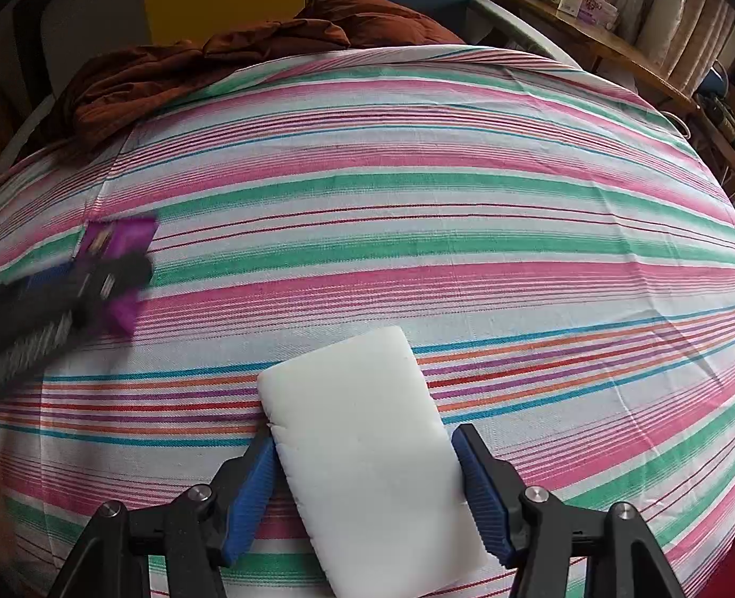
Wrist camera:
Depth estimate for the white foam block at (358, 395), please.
Approximately 10.8 cm.

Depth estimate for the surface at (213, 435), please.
Approximately 11.7 cm.

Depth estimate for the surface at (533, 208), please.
Approximately 17.6 cm.

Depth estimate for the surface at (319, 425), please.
Approximately 10.3 cm.

